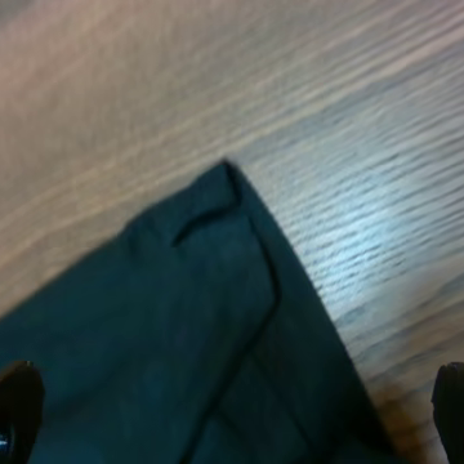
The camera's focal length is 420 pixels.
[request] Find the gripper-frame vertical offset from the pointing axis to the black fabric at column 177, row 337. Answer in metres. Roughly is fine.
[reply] down by 0.06
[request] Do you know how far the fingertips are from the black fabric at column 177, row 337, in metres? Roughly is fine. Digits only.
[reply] 0.11
